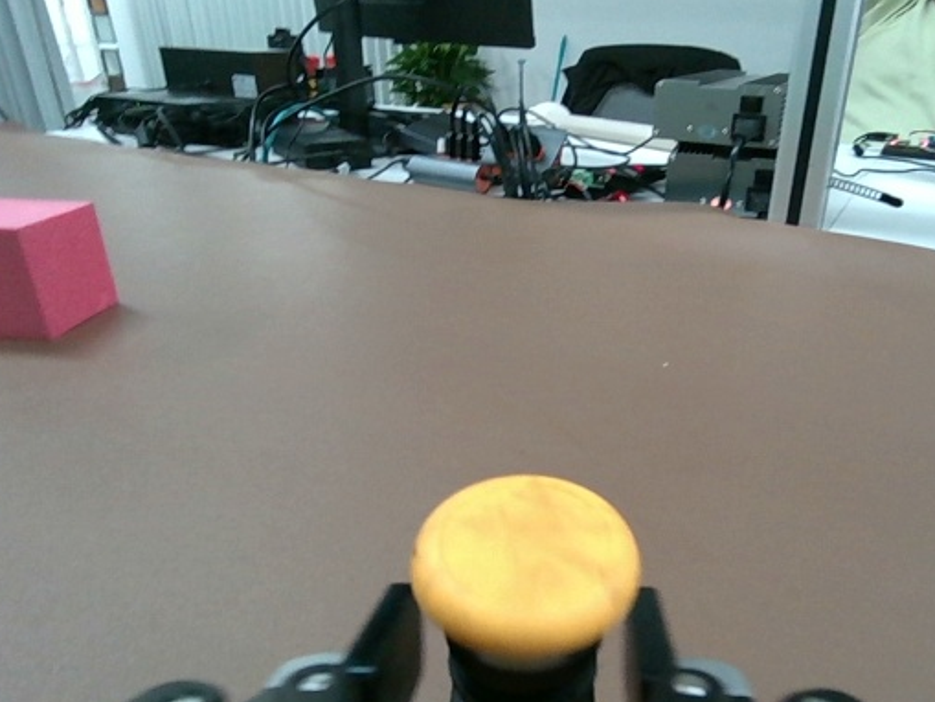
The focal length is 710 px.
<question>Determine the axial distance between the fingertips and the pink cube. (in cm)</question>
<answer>The pink cube: 19.9 cm.</answer>
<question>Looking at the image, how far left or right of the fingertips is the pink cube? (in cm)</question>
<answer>For the pink cube: 25.3 cm to the left.</answer>
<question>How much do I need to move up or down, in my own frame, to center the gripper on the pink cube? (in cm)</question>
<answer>Moving 9.8 cm up aligns it.</answer>
